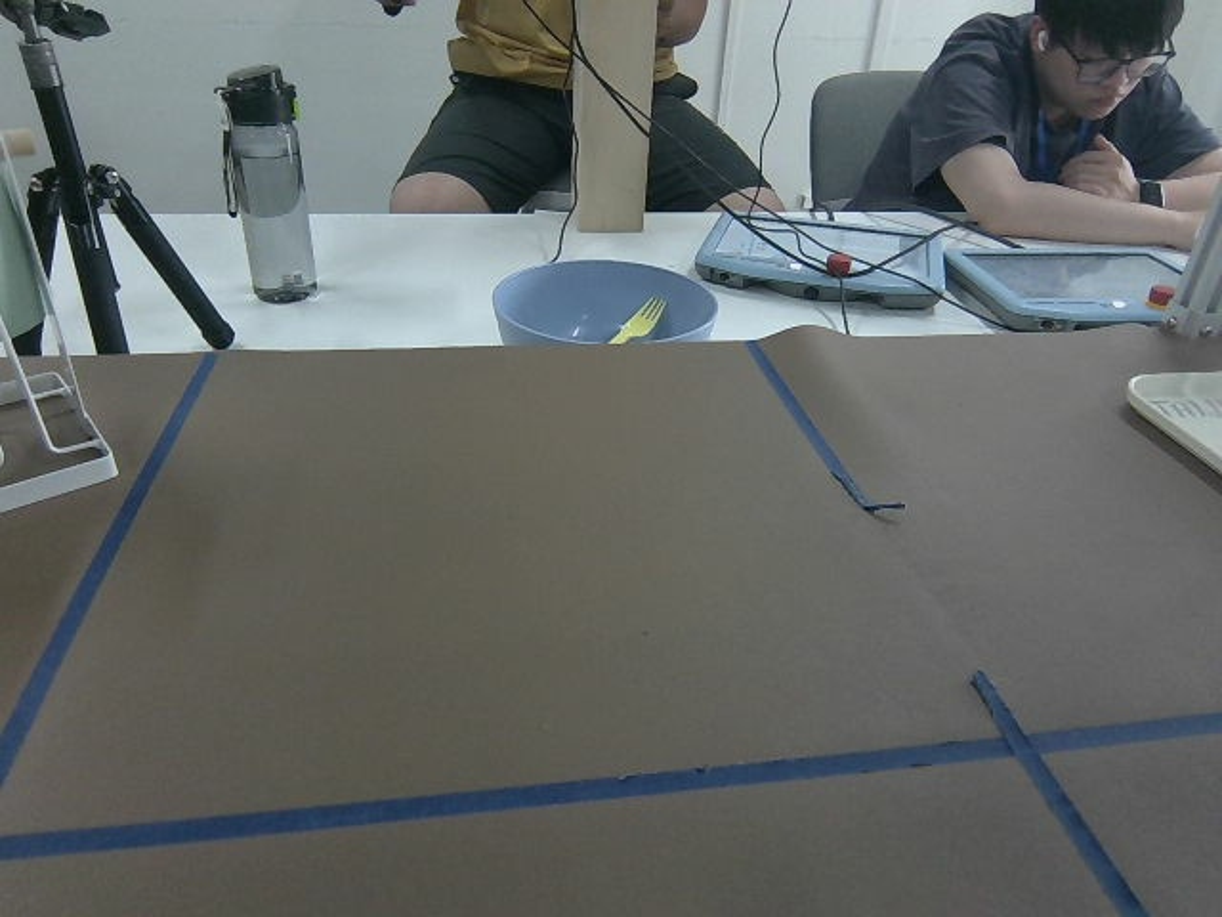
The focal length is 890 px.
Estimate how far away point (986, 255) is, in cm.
114.2
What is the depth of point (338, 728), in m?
0.36
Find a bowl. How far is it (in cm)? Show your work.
Position in the image: (566, 300)
Opposite edges: (493, 303), (714, 299)
Size in the image = sqrt((714 - 493)^2 + (303 - 299)^2) = 221 px
Real size ≈ 19.6 cm
Depth = focal length * real size / size in the image = 890 * 19.6 / 221 = 78.9 cm
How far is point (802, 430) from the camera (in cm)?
58.0
